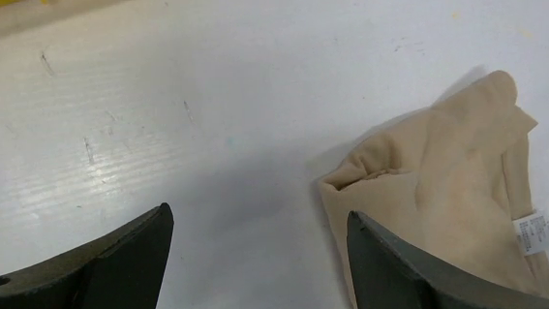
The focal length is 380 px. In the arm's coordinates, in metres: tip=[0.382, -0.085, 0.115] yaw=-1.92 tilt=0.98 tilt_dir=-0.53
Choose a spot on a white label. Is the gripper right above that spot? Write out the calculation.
White label: pixel (533, 232)
Spot straight below the gripper: (225, 210)
Gap right in the picture: about 0.261 m
Gap up in the picture: about -0.018 m
Picture right, in the arm's axes = (cos(yaw), sin(yaw)) = (cos(-1.92), sin(-1.92)) = (-0.342, -0.940)
Picture up, in the arm's axes = (-sin(yaw), cos(yaw)) = (0.940, -0.342)
Move = gap right * picture right + gap up * picture up = 0.261 * (-0.342, -0.940) + (-0.018) * (0.940, -0.342) = (-0.106, -0.239) m
Goal = tip + move = (0.382, -0.085) + (-0.106, -0.239) = (0.276, -0.324) m
Length of the move = sqrt((-0.106)^2 + (-0.239)^2) = 0.261 m
Lined up (within 0.02 m)? 0.261 >= 0.02, so no
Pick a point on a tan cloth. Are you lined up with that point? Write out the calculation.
Tan cloth: pixel (442, 177)
Spot straight below the gripper: (225, 210)
Gap right in the picture: about 0.167 m
Gap up in the picture: about 0.027 m
Picture right, in the arm's axes = (cos(yaw), sin(yaw)) = (cos(-1.92), sin(-1.92)) = (-0.342, -0.940)
Picture up, in the arm's axes = (-sin(yaw), cos(yaw)) = (0.940, -0.342)
Move = gap right * picture right + gap up * picture up = 0.167 * (-0.342, -0.940) + 0.027 * (0.940, -0.342) = (-0.032, -0.166) m
Goal = tip + move = (0.382, -0.085) + (-0.032, -0.166) = (0.350, -0.251) m
Length of the move = sqrt((-0.032)^2 + (-0.166)^2) = 0.169 m
Lined up (within 0.02 m)? 0.169 >= 0.02, so no
